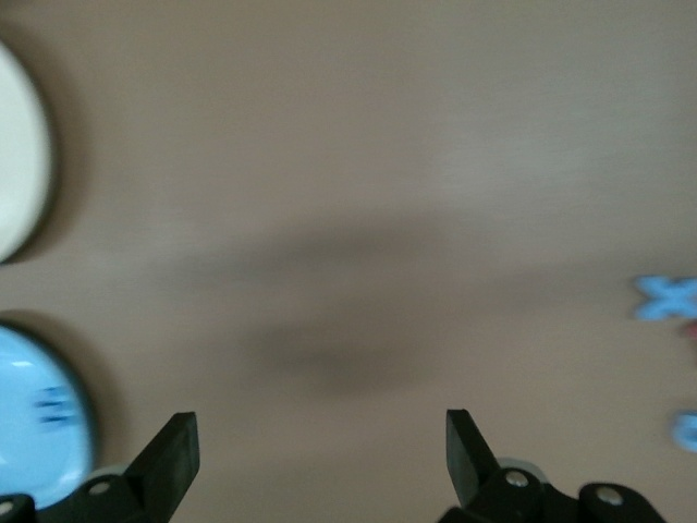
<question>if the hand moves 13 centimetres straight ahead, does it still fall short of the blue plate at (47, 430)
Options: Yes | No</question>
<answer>Yes</answer>
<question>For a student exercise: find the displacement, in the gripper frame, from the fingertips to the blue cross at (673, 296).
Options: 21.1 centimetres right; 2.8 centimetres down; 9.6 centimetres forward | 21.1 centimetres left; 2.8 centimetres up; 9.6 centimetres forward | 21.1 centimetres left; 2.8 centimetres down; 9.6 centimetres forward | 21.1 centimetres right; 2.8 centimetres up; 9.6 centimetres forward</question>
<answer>21.1 centimetres right; 2.8 centimetres up; 9.6 centimetres forward</answer>
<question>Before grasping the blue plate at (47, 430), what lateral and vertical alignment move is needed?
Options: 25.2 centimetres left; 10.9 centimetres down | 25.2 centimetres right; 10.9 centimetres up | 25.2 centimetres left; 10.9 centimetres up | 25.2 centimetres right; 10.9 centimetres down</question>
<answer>25.2 centimetres left; 10.9 centimetres down</answer>
